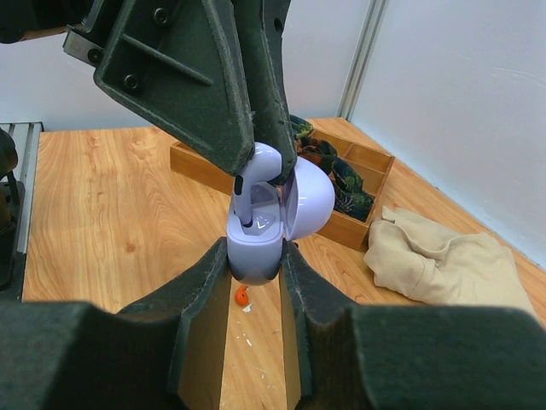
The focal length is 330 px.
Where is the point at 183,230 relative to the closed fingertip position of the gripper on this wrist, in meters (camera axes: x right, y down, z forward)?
(-0.117, 0.020, 0.324)

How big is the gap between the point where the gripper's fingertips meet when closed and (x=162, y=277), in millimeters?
292

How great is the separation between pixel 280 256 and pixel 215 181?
44.8 centimetres

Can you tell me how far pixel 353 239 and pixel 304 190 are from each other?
39.6 cm

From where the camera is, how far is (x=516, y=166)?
0.572 meters

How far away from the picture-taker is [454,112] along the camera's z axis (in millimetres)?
660

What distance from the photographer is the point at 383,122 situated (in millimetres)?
827

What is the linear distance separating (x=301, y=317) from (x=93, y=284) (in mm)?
385

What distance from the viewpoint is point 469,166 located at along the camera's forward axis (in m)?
0.646

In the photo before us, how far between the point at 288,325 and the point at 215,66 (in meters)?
0.090

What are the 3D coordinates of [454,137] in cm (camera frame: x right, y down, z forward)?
(37.2, -13.1, 66.7)

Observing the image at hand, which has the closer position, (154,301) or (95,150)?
(154,301)

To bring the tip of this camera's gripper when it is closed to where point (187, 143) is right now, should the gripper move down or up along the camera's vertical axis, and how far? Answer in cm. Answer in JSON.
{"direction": "up", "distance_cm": 4.1}

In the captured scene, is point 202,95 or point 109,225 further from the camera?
point 109,225

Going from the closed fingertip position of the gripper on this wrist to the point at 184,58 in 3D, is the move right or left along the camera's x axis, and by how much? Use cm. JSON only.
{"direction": "left", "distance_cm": 2.7}

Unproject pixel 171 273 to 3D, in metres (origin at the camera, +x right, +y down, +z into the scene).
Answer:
(-0.122, 0.088, 0.410)

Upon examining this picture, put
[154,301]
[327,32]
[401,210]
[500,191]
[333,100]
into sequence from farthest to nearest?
[333,100] → [327,32] → [500,191] → [401,210] → [154,301]

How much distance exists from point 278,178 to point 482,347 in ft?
0.314

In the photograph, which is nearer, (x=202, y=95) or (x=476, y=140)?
(x=202, y=95)

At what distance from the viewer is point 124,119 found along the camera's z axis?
703mm

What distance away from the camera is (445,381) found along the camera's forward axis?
0.030 metres

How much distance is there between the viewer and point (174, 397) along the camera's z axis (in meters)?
0.065

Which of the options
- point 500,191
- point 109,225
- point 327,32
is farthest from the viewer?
point 327,32

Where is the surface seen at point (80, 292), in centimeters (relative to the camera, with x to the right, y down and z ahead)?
(-21.3, 10.0, 36.8)

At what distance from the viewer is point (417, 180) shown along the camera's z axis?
0.703 meters

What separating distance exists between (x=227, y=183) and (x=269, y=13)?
0.405 m

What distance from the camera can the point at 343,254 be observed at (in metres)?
0.485
